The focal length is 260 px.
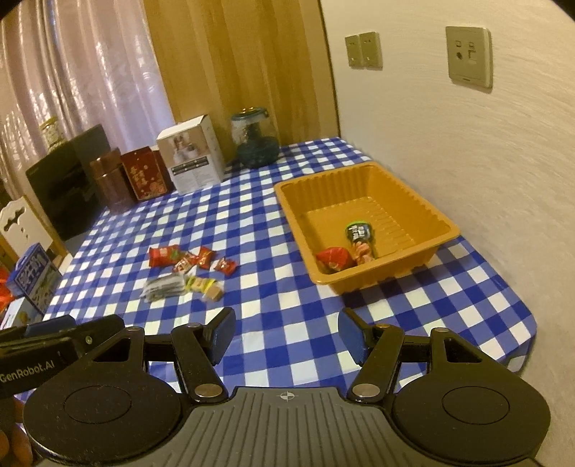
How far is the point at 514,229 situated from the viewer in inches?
10.49

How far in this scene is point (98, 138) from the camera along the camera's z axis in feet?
2.905

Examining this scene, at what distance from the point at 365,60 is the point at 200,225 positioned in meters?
0.548

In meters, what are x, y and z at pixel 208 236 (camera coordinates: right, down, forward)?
(-0.158, -0.027, 0.535)

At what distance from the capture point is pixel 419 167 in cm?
46.9

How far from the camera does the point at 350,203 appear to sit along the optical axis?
0.521 meters

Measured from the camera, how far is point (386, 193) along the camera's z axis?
1.543ft

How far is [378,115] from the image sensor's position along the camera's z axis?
1.826ft

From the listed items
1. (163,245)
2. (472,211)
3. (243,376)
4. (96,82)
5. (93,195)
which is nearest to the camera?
(243,376)

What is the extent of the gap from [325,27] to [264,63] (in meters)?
0.230

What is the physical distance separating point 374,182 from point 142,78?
5.075ft

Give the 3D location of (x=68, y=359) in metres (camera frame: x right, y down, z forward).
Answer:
(-0.119, 0.060, 0.102)

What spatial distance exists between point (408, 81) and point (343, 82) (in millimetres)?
337

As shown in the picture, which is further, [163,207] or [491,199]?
[163,207]

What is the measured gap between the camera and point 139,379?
5.5cm

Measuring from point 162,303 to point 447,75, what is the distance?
0.587 meters

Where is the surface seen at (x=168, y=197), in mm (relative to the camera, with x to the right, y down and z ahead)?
(-348, -155, 740)

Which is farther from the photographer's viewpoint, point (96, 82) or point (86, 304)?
point (96, 82)

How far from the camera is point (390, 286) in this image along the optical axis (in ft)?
1.143

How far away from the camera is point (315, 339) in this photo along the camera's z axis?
12.26 inches

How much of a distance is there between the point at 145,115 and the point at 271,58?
1135 mm

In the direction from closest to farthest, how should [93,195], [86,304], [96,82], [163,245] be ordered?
[86,304] < [163,245] < [93,195] < [96,82]

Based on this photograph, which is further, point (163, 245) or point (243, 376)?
point (163, 245)
